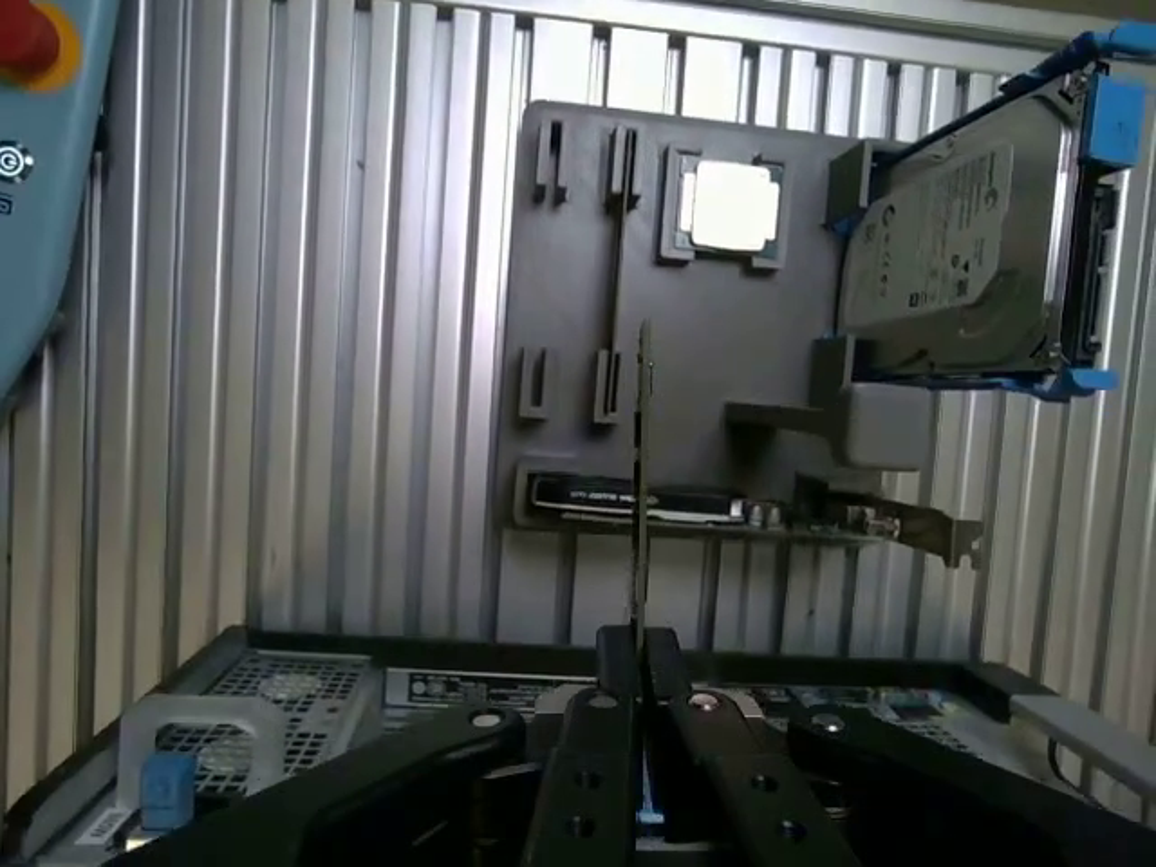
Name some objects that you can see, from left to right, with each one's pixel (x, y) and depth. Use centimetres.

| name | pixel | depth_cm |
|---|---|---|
| gray plastic tray | [589, 242] | 35.9 |
| silver hard drive | [979, 251] | 26.5 |

